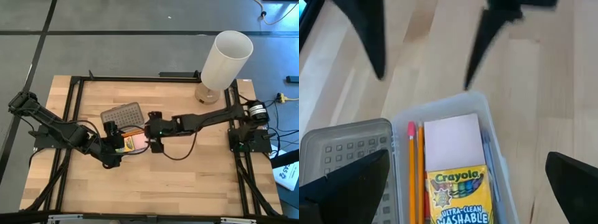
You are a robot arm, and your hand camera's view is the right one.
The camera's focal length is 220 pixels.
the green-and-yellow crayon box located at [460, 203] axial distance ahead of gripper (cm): 10.3
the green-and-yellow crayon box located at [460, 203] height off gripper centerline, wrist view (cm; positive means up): -11.0
